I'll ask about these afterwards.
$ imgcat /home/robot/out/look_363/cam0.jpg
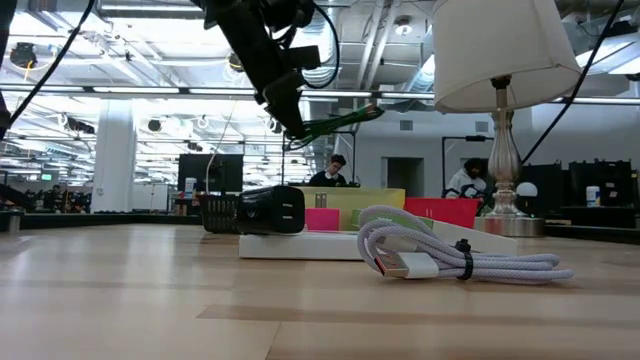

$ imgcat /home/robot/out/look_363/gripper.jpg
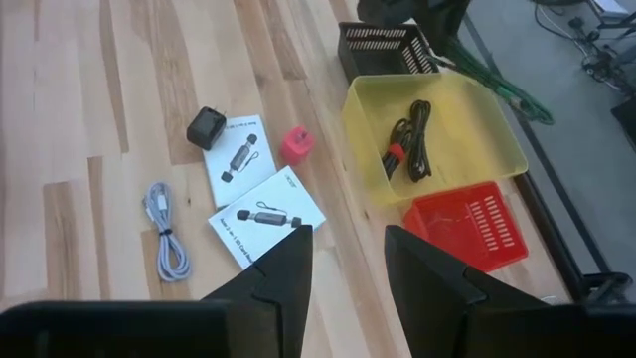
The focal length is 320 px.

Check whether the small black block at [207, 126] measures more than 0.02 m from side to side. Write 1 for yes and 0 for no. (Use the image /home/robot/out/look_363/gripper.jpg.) 1
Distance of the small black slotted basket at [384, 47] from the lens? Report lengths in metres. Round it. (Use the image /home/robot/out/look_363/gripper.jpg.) 0.57
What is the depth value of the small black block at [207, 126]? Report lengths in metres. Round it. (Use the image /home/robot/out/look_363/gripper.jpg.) 0.38
